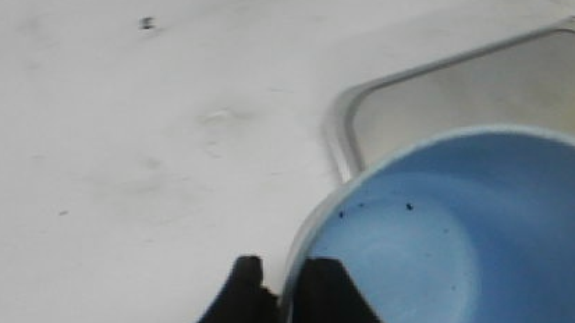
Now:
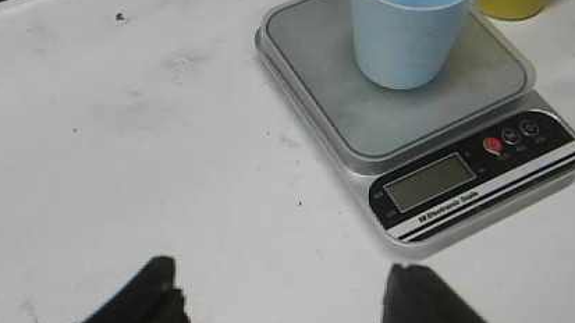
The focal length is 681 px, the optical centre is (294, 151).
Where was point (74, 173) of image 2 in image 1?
[59, 280]
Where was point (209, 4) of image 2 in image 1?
[274, 23]
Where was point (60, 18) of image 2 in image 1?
[65, 11]
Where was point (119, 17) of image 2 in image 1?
[145, 24]
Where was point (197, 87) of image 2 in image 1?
[239, 165]
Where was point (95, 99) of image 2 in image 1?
[99, 161]
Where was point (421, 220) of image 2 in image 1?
out of view
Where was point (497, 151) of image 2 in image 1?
out of view
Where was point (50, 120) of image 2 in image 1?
[36, 186]
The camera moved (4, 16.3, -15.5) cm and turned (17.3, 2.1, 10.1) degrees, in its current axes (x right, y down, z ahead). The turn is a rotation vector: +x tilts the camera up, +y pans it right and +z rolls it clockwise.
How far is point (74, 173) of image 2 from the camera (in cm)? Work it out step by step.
Same point in image 1: (59, 280)
Lens distortion: small
Without the rotation = (59, 280) rotated by (-17.3, -2.1, -10.1) degrees = (49, 566)
Disparity in y = 566 - 173 = 393 px
Pixels from centre = 566 - 151 = 415 px
Depth = (focal length * move down - pixels from centre * move ahead) / disparity = (681 * 16.3 - 415 * (-15.5)) / 393 = (11100.3 - (-6432.5)) / 393 = 17532.8 / 393 = 44.6 cm
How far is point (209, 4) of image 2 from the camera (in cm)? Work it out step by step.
Same point in image 1: (274, 23)
Lens distortion: small
Without the rotation = (274, 23) rotated by (-17.3, -2.1, -10.1) degrees = (245, 237)
Disparity in y = 237 - 4 = 233 px
Pixels from centre = 237 - 151 = 86 px
Depth = (focal length * move down - pixels from centre * move ahead) / disparity = (681 * 16.3 - 86 * (-15.5)) / 233 = (11100.3 - (-1333)) / 233 = 12433.3 / 233 = 53.4 cm
